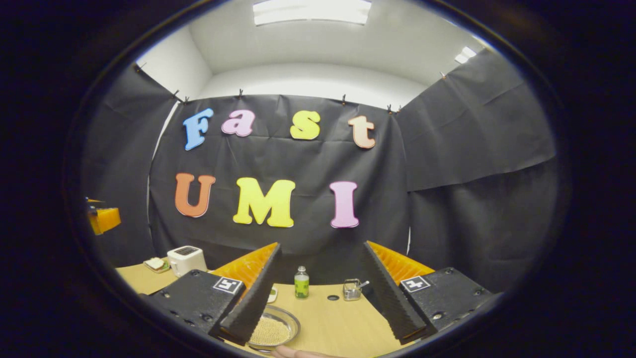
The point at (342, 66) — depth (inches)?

57.8in

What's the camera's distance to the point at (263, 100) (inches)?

40.6in

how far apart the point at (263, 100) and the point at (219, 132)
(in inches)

17.1in

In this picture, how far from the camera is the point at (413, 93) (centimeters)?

138.7cm

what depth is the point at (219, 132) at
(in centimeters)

91.0cm

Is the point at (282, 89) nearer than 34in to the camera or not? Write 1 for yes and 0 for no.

0

